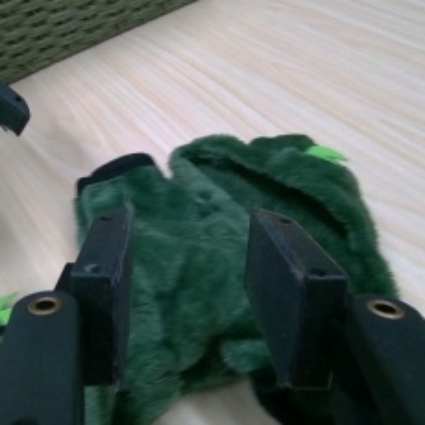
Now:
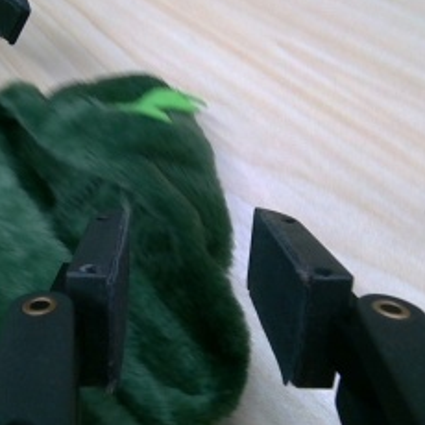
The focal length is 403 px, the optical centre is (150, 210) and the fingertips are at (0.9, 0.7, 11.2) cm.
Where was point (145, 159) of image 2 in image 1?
[332, 183]
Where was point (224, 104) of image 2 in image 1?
[349, 160]
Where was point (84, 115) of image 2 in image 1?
[289, 154]
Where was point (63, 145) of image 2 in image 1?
[282, 171]
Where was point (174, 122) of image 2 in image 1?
[339, 165]
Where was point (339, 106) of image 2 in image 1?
out of view
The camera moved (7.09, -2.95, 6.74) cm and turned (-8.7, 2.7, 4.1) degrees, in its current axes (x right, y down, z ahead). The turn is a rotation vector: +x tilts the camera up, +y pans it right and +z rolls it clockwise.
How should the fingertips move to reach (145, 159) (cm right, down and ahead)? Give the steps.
Match in image 1: (332, 183)
Lens distortion: small
With the camera's turn undone = (332, 183) rotated by (8.7, -2.7, -4.1) degrees = (309, 109)
Shift in x = 309 − 145 = 164 px
Pixels from centre = 309 − 150 = 159 px
Depth = (focal length × move right − pixels from centre × move ahead) ÷ shift = (403 × 7.09 − 159 × 6.74) ÷ 164 = (2857.27 − 1071.66) ÷ 164 = 1785.61 ÷ 164 = 10.9 cm
Right of the camera = (x − centre x) × depth ÷ focal length = (145 − 150) × 10.9 ÷ 403 = -0.1 cm
Down from the camera = (y − centre y) × depth ÷ focal length = (159 − 210) × 10.9 ÷ 403 = -1.4 cm
Offset = (right, down, depth) − fingertips = (-0.1, -1.4, 10.9) − (0.9, 0.7, 11.2) = (-1.0, -2.1, -0.3) cm
Is that point where the fingertips would close? no
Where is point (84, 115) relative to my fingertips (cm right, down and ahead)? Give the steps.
Match in image 1: (289, 154)
Lens distortion: small
With the camera's turn undone = (289, 154) rotated by (8.7, -2.7, -4.1) degrees = (266, 82)
Shift in x = 266 − 84 = 182 px
Pixels from centre = 266 − 150 = 116 px
Depth = (focal length × move right − pixels from centre × move ahead) ÷ shift = (403 × 7.09 − 116 × 6.74) ÷ 182 = (2857.27 − 781.84) ÷ 182 = 2075.43 ÷ 182 = 11.4 cm
Right of the camera = (x − centre x) × depth ÷ focal length = (84 − 150) × 11.4 ÷ 403 = -1.9 cm
Down from the camera = (y − centre y) × depth ÷ focal length = (115 − 210) × 11.4 ÷ 403 = -2.7 cm
Offset = (right, down, depth) − fingertips = (-1.9, -2.7, 11.4) − (0.9, 0.7, 11.2) = (-2.8, -3.4, 0.2) cm
Is that point where the fingertips would close? no
